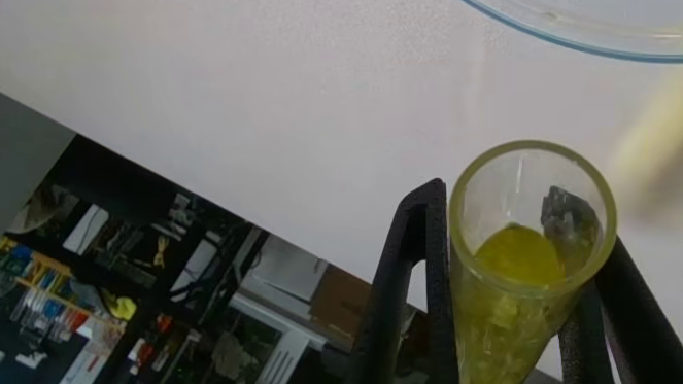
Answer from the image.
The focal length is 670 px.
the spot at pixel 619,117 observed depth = 0.2m
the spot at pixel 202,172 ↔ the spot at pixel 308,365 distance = 2.6m
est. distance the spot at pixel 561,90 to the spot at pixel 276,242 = 2.7m
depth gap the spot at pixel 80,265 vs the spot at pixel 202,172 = 1.6m
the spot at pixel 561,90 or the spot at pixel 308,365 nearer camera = the spot at pixel 561,90
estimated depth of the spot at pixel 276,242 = 2.9m
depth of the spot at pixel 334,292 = 2.5m
